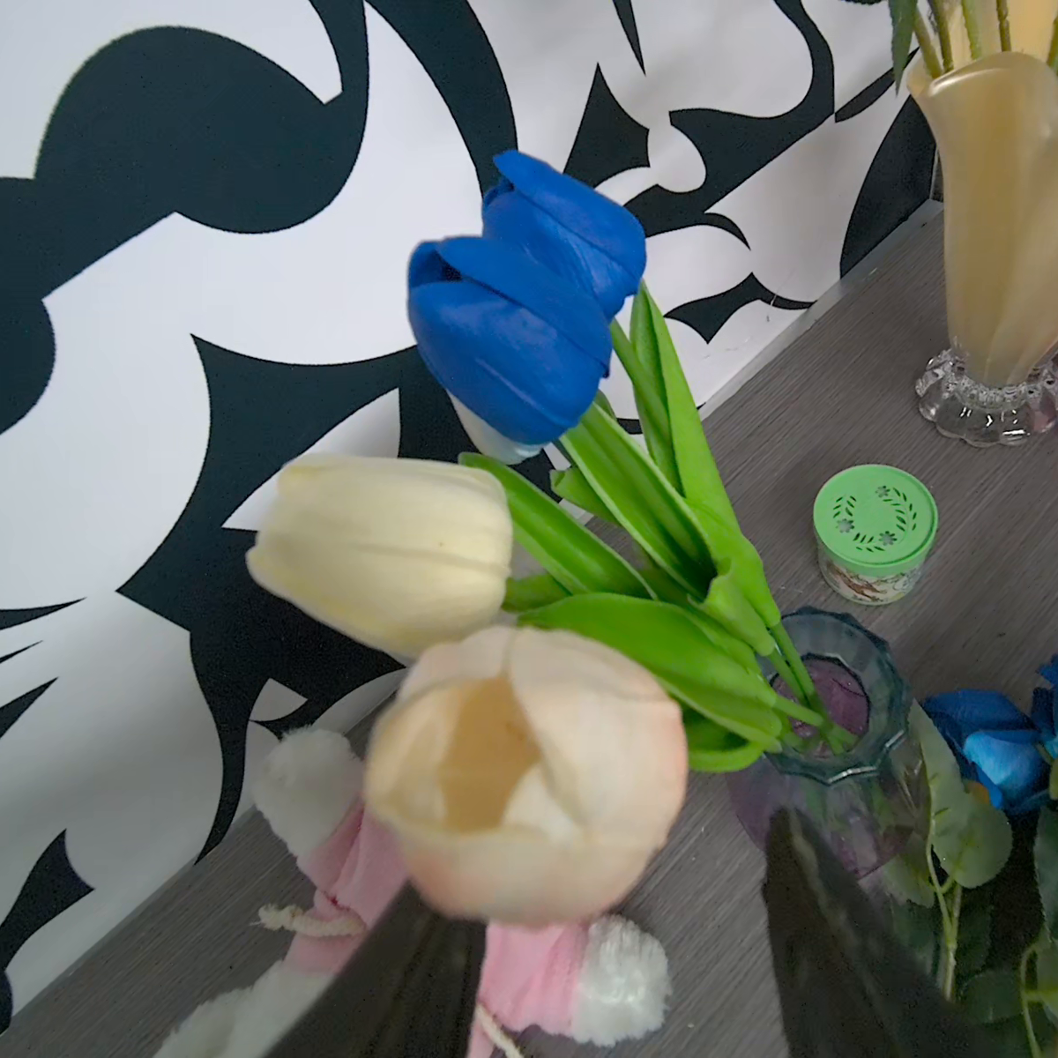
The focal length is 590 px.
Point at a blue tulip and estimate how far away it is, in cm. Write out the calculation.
Pixel: (551, 214)
Edge pixels: (498, 183), (640, 280)
Span in pixels = sqrt((640 - 498)^2 + (280 - 183)^2) = 172 px
Physical span ≈ 3.9 cm
Depth = focal length * physical span / span in pixels = 590 * 3.9 / 172 = 13.4 cm
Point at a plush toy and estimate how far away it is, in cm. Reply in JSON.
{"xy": [575, 979], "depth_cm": 26.6}
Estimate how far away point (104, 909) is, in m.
0.388
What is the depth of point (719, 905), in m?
0.306
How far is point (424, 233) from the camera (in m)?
0.315
